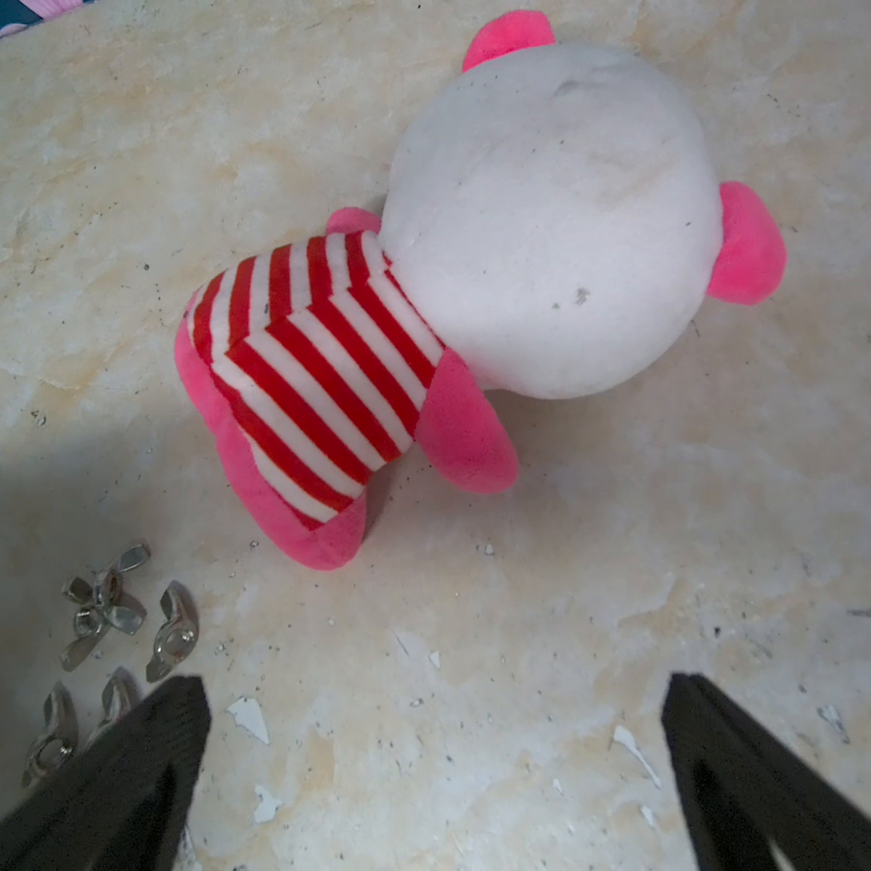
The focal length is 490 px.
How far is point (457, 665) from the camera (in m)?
0.183
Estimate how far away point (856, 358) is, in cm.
18.4
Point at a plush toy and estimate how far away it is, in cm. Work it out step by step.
Position in the image: (551, 249)
Endpoints: (221, 459), (693, 113)
Size in pixels = √((693 − 221)² + (459 − 113)²) = 585 px
True size ≈ 16.8 cm
Distance = focal length × true size ÷ size in pixels = 490 × 16.8 ÷ 585 = 14.1 cm
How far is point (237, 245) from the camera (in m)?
0.246
